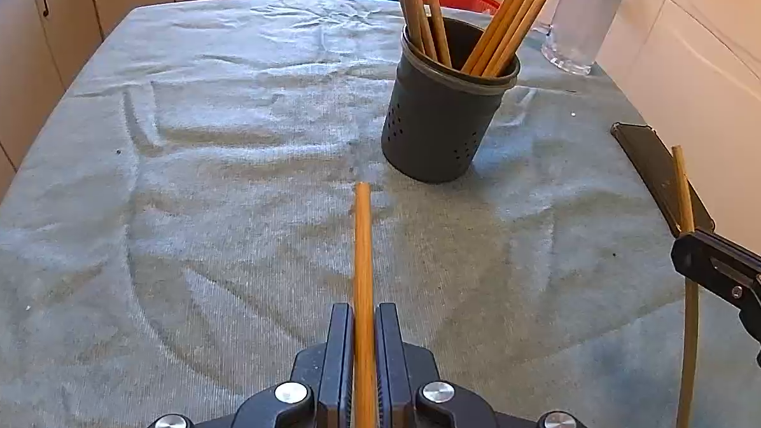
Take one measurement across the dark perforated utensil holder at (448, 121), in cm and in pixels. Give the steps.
Actual size ≈ 7.0 cm
Edge pixels: (390, 98), (488, 124)
Size in the image = sqrt((488 - 390)^2 + (124 - 98)^2) = 101 px
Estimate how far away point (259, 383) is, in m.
0.19
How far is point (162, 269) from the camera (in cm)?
22.0
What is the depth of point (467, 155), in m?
0.28
